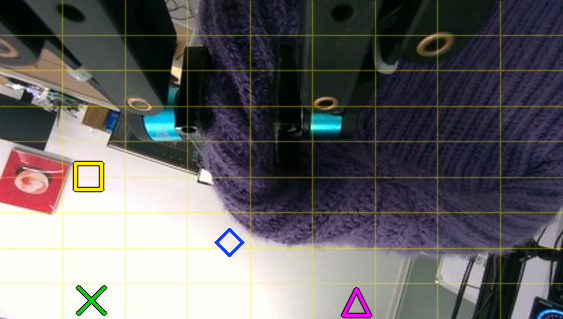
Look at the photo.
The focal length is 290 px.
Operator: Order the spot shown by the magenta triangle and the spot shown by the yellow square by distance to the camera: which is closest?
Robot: The nearer one is the spot shown by the yellow square.
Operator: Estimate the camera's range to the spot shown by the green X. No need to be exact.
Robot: The spot shown by the green X sits about 2.8m away.
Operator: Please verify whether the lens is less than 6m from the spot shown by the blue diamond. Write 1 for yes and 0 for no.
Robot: 1
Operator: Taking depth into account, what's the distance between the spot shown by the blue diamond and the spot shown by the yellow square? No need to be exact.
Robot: Around 1.6m.
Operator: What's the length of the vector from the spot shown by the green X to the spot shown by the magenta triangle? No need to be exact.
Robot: Looks like 2.8m.
